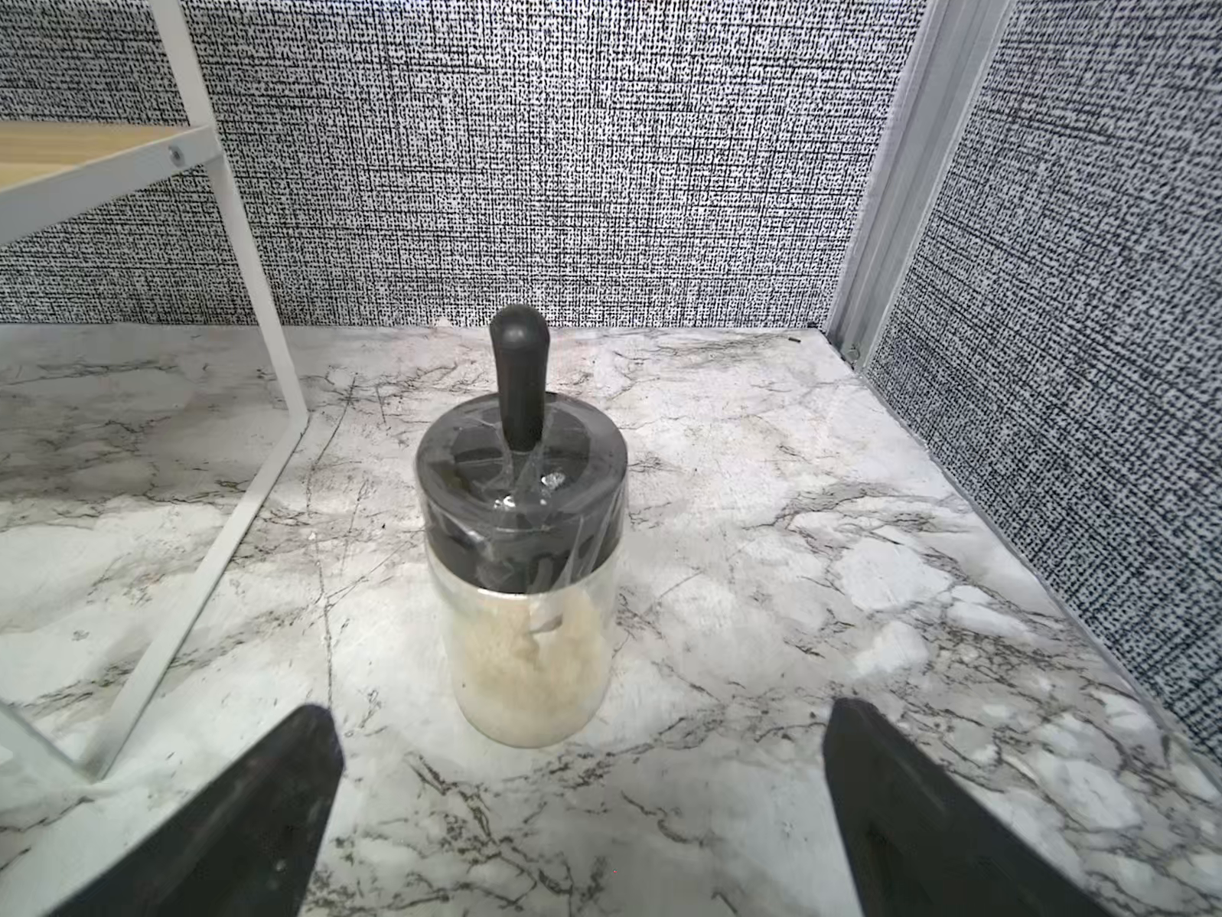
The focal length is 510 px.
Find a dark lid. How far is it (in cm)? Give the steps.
Location: (520, 455)
Edges: (426, 522), (595, 408)
Span in the image = √((595 − 426)² + (522 − 408)²) = 204 px
Physical span ≈ 5.9 cm
Depth = focal length × physical span ÷ span in the image = 510 × 5.9 ÷ 204 = 14.8 cm
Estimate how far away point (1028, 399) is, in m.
0.343
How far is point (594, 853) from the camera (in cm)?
17.0
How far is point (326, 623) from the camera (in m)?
0.232
